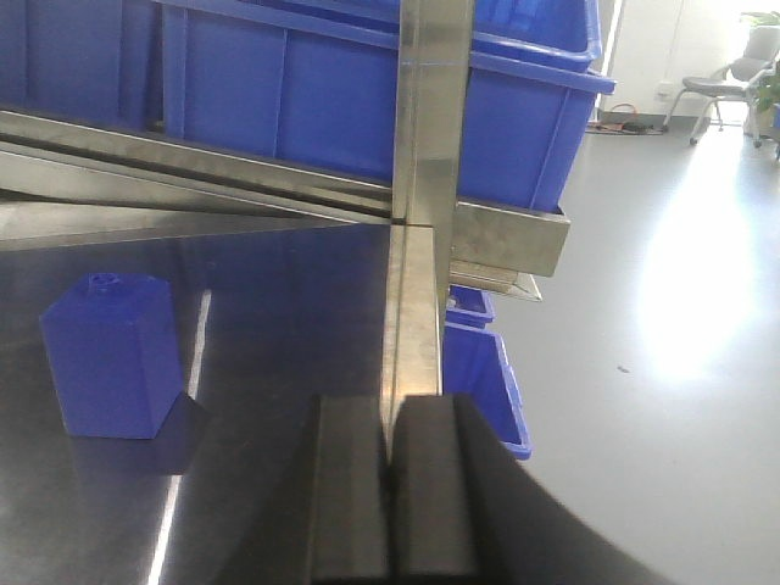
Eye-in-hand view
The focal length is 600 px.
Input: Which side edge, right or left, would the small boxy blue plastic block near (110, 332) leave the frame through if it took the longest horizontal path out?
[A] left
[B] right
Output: B
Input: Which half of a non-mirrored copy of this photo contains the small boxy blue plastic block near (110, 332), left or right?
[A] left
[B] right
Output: A
